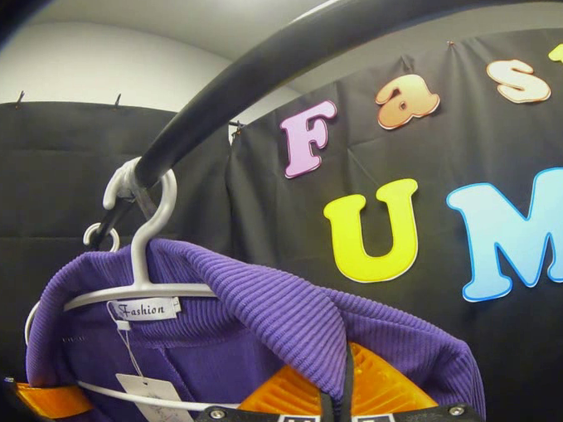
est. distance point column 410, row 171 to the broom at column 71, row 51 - Not found.
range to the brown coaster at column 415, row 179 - No brown coaster in view.
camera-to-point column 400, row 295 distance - 65.7 cm.
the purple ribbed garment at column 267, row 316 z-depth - 10.7 cm.
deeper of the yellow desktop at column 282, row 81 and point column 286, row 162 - Not in this picture.
